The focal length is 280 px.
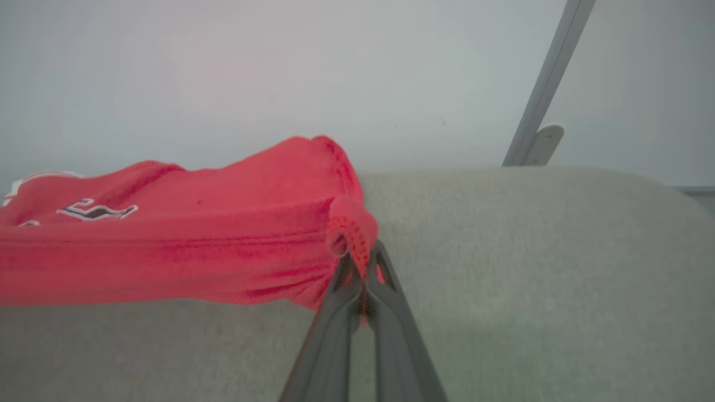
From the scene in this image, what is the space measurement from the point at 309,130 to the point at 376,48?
141 mm

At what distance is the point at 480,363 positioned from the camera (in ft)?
0.532

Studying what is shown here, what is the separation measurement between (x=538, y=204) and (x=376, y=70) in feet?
0.751

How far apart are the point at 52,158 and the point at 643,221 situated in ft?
2.501

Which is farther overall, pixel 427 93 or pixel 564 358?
pixel 427 93

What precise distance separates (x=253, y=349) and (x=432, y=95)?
0.335 metres

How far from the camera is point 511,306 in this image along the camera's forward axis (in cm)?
18.2

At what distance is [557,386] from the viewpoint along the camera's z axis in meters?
0.152

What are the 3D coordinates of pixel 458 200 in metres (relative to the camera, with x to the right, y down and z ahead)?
(0.091, 0.001, 0.246)

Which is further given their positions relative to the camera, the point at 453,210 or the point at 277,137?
the point at 277,137

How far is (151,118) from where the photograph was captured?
37.4 centimetres

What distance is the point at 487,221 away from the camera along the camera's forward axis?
0.228m

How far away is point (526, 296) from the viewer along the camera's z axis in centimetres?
18.6

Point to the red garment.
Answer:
(167, 245)

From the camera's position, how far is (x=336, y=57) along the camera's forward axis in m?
0.320

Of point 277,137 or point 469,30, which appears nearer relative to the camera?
point 469,30

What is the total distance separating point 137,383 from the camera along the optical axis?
16.9cm

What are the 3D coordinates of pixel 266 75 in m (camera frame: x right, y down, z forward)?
(-0.110, -0.152, 0.335)
